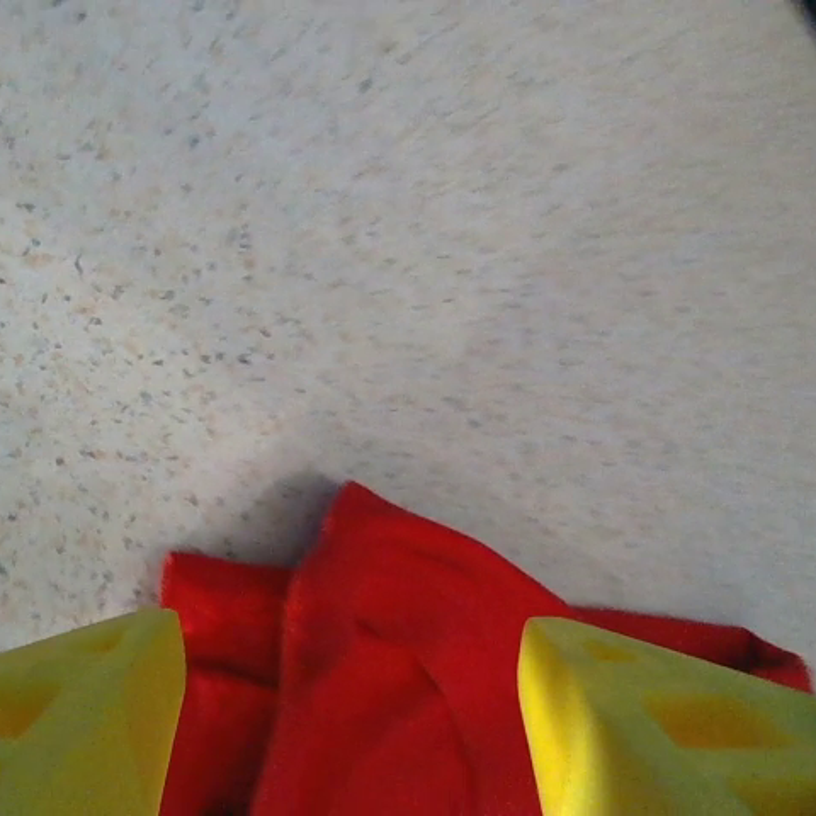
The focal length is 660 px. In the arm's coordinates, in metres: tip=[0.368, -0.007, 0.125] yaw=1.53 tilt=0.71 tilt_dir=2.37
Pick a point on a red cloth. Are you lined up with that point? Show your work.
Red cloth: at (351, 679)
Where the gripper would land if it went straight down: (155, 534)
Gap right in the image ≈ 0.054 m
Gap up in the image ≈ -0.045 m
Image right, in the arm's axes = (cos(yaw), sin(yaw)) = (cos(1.53), sin(1.53)) = (0.041, 0.999)
Image up, in the arm's axes = (-sin(yaw), cos(yaw)) = (-0.999, 0.041)
Move = gap right × image right + gap up × image up = 0.054 × (0.041, 0.999) + (-0.045) × (-0.999, 0.041) = (0.047, 0.052) m
Goal = tip + move = (0.368, -0.007) + (0.047, 0.052) = (0.415, 0.045) m
Distance to move = √(0.047² + 0.052²) = 0.070 m
Lined up (within 0.02 m)? 0.070 ≥ 0.02, so no
